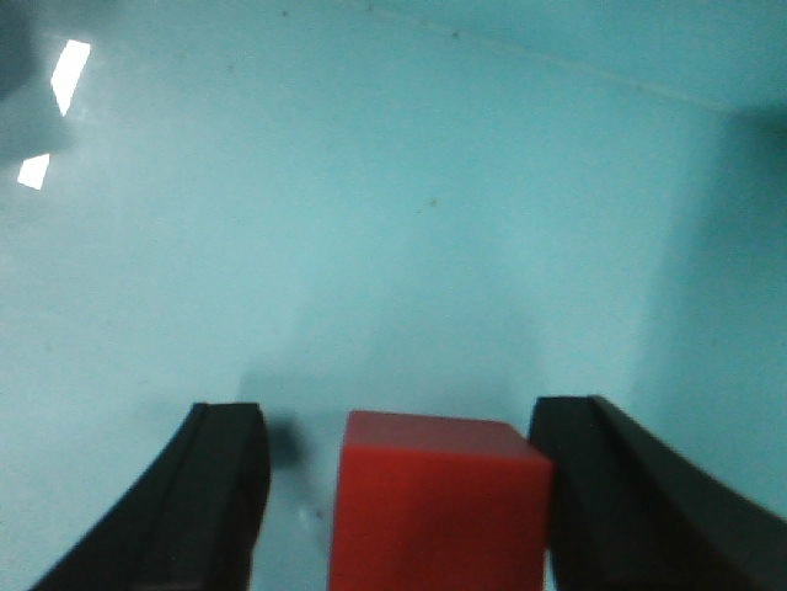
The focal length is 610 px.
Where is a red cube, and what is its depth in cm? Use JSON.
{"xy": [444, 498], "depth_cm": 10.1}
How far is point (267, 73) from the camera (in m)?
0.142
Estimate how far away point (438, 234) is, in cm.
14.1
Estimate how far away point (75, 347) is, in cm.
13.4
